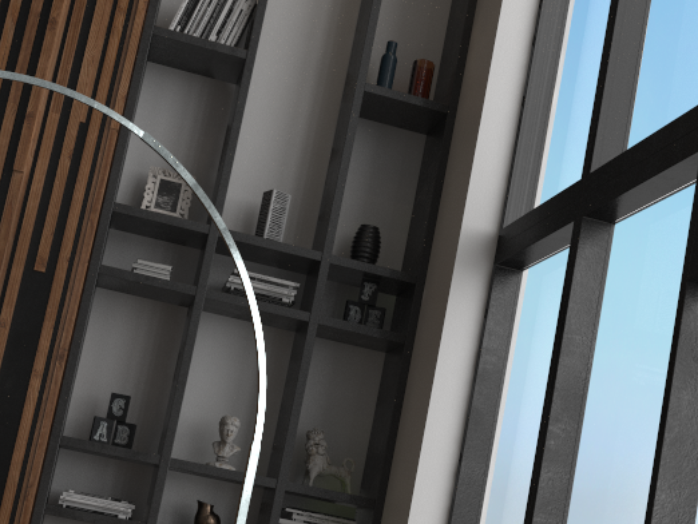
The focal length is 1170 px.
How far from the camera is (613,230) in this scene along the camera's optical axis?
13.3 ft

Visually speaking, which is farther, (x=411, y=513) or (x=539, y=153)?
(x=539, y=153)

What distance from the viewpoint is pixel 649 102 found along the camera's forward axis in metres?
4.04

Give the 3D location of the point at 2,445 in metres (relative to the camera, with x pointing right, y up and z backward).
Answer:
(-1.39, -0.73, -4.60)

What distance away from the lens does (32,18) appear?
495 cm

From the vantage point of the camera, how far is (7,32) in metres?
4.92

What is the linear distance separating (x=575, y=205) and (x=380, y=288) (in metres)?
1.51

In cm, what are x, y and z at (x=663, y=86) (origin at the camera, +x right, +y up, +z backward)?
(104, 57, -396)

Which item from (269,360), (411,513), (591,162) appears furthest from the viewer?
(269,360)

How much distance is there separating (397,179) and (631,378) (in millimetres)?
2324

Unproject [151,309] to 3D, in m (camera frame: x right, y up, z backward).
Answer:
(-0.90, -0.22, -5.33)

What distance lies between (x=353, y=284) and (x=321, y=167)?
59 centimetres

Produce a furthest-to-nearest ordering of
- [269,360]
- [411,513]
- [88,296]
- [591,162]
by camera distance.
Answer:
[269,360] → [88,296] → [411,513] → [591,162]

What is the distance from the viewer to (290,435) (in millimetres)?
5016

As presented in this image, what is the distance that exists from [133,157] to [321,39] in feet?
3.58

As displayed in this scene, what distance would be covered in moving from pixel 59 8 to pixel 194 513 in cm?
225

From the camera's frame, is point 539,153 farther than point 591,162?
Yes

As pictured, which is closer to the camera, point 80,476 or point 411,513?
point 411,513

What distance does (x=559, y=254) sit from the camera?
4.50 meters

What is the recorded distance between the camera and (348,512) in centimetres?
534

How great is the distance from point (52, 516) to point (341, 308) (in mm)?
1629

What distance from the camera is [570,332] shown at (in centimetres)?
398

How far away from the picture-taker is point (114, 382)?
17.1ft
